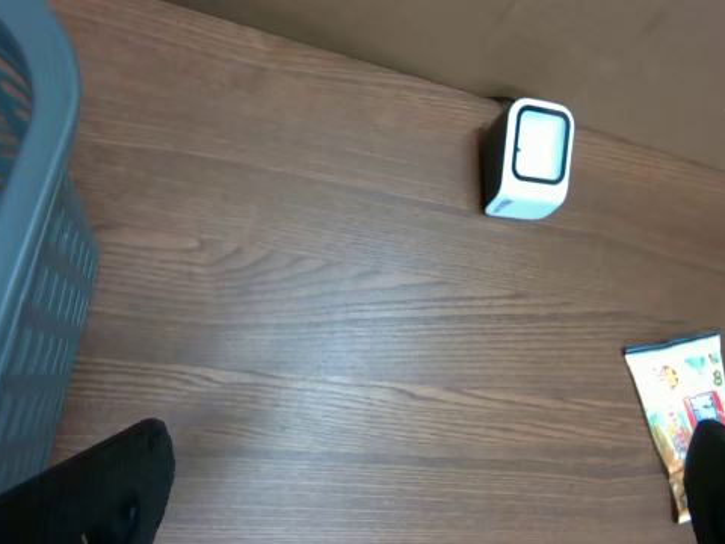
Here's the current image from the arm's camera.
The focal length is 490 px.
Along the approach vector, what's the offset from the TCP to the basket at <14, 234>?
Roughly 0.110 m.
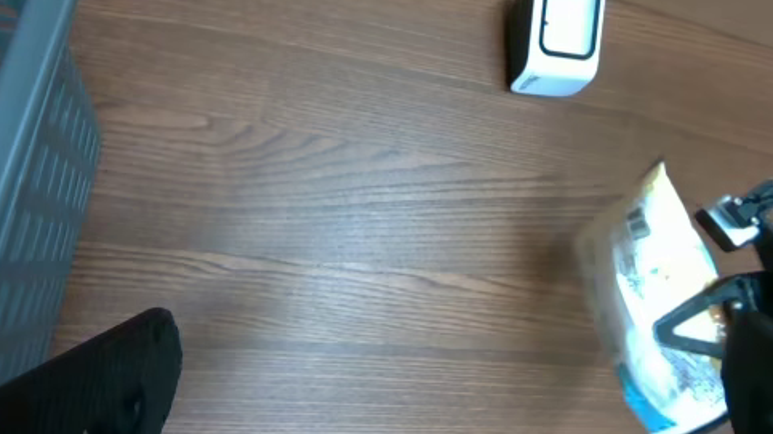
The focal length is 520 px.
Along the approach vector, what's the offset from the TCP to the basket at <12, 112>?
Roughly 0.110 m.
